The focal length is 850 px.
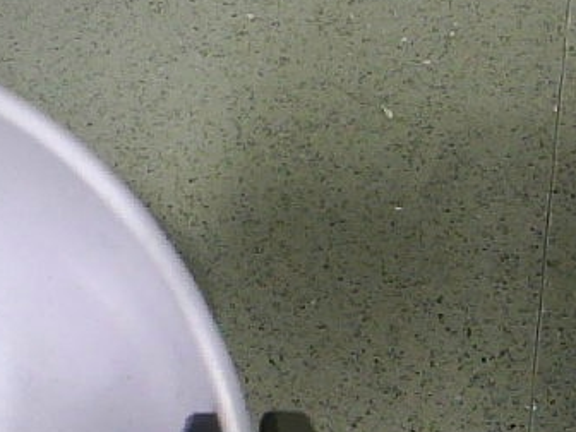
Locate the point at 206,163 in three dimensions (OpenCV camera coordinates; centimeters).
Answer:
(-4.4, -2.8, 45.9)

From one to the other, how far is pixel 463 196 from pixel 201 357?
35.2cm

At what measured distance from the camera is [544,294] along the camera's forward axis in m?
0.427

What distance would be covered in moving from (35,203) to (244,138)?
332 millimetres

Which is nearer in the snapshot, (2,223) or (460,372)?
(2,223)

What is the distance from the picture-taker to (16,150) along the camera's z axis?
5.14 inches

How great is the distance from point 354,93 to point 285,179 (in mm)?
68

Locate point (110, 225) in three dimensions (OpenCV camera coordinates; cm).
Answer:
(-2.8, 0.1, 13.2)

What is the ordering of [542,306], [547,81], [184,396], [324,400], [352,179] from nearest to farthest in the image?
[184,396], [324,400], [542,306], [352,179], [547,81]

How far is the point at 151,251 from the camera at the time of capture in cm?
12.1

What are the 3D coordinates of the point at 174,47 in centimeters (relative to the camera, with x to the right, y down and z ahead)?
(-6.6, -9.8, 49.7)

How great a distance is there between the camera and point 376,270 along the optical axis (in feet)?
1.412

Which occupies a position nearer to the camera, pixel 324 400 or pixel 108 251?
pixel 108 251

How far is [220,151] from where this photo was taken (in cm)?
46.2

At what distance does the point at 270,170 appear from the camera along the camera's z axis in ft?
1.500

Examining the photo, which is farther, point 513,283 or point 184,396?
point 513,283

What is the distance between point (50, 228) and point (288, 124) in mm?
339

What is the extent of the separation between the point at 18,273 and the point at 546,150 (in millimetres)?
375

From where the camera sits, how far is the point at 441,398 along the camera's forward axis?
39.8cm

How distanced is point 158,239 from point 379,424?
291 millimetres

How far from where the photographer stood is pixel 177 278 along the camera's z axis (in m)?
0.120

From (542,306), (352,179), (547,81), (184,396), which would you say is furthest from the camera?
(547,81)

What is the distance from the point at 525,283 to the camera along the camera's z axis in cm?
42.9
